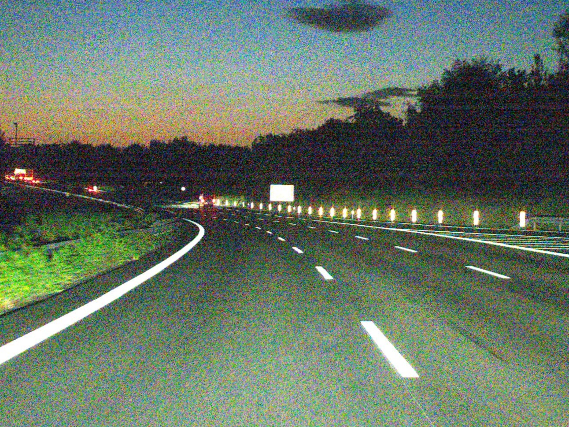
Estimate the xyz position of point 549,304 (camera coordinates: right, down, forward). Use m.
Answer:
(4.06, 1.39, 22.97)

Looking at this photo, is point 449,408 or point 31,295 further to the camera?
point 31,295

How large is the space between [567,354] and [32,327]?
6910mm

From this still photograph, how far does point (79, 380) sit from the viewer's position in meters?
13.0

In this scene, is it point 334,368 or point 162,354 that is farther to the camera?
point 162,354

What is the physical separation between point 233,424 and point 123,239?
33.1 meters

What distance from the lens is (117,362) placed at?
1453cm

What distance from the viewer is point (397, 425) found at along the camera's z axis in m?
10.6

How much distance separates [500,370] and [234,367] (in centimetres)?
247

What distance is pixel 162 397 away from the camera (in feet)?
39.1

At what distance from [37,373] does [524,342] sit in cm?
591

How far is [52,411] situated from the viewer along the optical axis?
11.1 m

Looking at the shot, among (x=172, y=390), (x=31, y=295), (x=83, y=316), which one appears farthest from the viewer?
(x=31, y=295)

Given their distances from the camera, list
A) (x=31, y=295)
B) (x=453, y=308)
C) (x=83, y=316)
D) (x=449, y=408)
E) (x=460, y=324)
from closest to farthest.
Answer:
(x=449, y=408) → (x=460, y=324) → (x=83, y=316) → (x=453, y=308) → (x=31, y=295)

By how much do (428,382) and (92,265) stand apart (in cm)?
2154

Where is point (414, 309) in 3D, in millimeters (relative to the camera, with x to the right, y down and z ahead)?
(1881, 1379, 21820)

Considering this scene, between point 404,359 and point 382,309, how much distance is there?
272 inches

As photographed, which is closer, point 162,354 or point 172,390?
point 172,390

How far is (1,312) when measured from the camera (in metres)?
21.8

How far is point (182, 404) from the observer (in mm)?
11470

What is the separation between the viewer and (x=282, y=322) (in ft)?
63.5

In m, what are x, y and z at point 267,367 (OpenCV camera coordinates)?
(-0.16, 1.44, 14.16)

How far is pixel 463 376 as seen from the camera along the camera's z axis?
44.2ft
